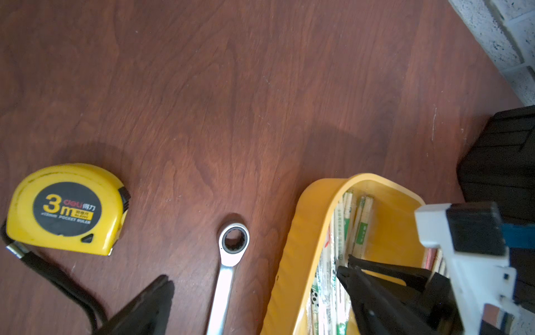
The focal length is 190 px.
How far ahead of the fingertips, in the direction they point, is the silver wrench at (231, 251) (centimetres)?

7 centimeters.

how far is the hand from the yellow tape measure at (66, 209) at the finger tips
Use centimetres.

13 centimeters.

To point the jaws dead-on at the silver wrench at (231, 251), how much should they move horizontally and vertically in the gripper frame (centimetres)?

Left 3 centimeters, down 6 centimeters.

